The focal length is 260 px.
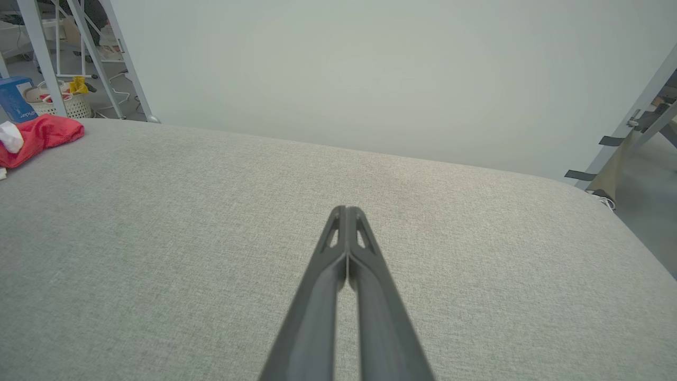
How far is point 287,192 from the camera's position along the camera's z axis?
334 mm

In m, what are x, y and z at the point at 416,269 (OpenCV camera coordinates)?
(0.078, 0.079, 0.256)

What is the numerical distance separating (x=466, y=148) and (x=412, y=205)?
36.4cm

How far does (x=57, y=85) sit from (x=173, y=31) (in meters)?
0.753

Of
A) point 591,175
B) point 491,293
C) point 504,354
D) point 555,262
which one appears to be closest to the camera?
point 504,354

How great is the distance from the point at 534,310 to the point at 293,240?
0.237m

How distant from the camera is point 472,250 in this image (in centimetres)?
28.2

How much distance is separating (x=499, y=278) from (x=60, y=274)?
0.418m

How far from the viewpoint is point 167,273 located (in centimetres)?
23.6

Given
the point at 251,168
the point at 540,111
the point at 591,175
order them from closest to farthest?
the point at 251,168, the point at 540,111, the point at 591,175

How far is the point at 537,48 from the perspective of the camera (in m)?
0.464

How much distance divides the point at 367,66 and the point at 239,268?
48.5cm

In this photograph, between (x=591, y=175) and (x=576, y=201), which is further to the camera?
(x=591, y=175)

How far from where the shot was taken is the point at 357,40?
0.531 meters

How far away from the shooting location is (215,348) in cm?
19.4

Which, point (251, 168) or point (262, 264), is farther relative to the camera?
point (251, 168)

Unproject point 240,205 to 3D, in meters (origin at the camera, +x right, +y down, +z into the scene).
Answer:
(-0.115, 0.020, 0.309)

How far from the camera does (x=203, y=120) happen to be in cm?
75.1

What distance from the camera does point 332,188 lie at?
1.147ft

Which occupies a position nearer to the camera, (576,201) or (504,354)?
(504,354)

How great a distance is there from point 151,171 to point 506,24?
62.9 centimetres

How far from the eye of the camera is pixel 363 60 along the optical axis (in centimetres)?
55.1

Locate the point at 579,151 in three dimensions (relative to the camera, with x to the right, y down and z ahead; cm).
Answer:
(53.4, -8.2, 55.6)
